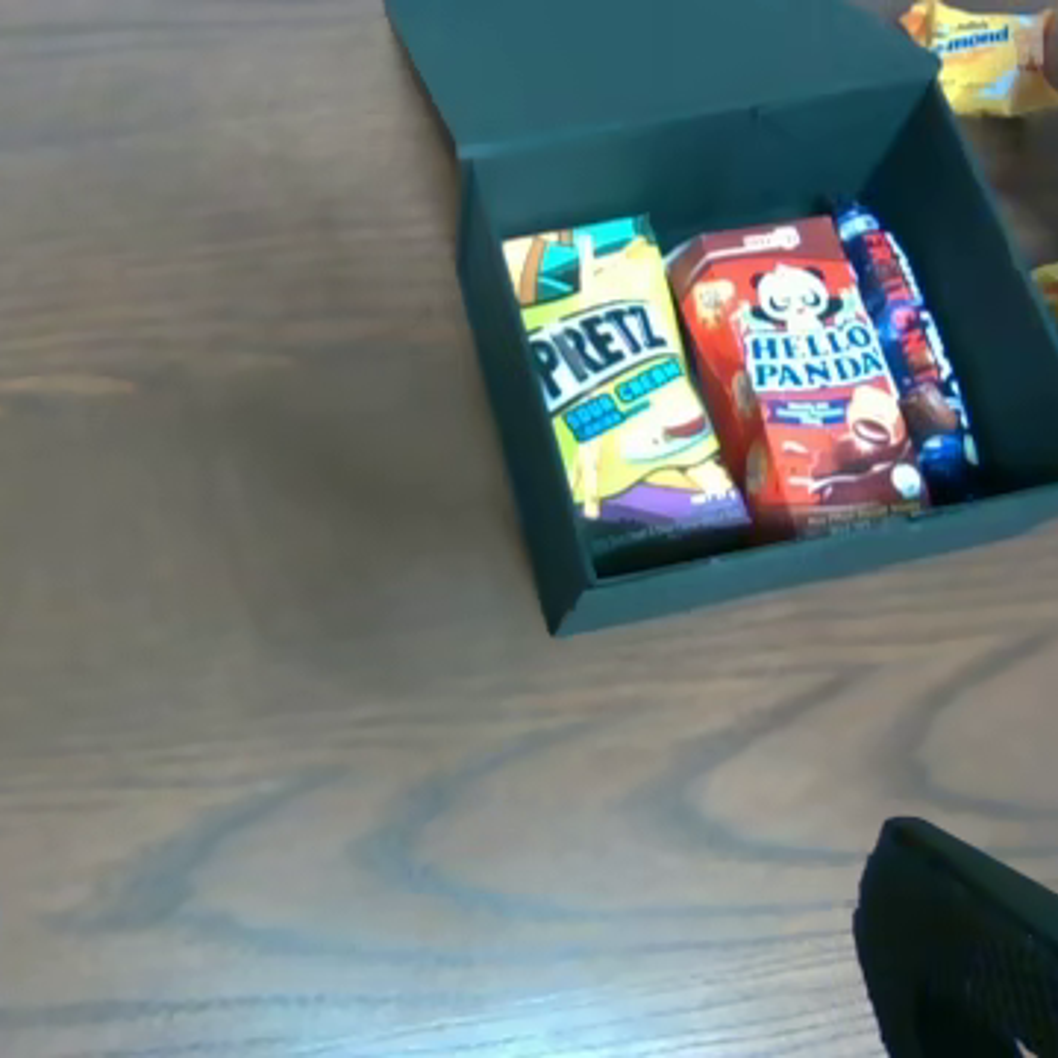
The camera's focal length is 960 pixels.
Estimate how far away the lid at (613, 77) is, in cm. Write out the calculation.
Actual size ≈ 20.9 cm
Edges: (421, 77), (933, 77)
Size in pixels = 933 - 421 = 512 px
Distance = focal length * actual size / size in pixels = 960 * 20.9 / 512 = 39.2 cm
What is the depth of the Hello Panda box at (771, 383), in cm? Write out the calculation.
Actual size ≈ 7.1 cm
Edges: (709, 402), (884, 351)
Size in pixels = sqrt((884 - 709)^2 + (402 - 351)^2) = 182 px
Distance = focal length * actual size / size in pixels = 960 * 7.1 / 182 = 37.5 cm
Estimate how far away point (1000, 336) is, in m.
0.368
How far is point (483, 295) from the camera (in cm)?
39.7
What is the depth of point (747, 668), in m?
0.390
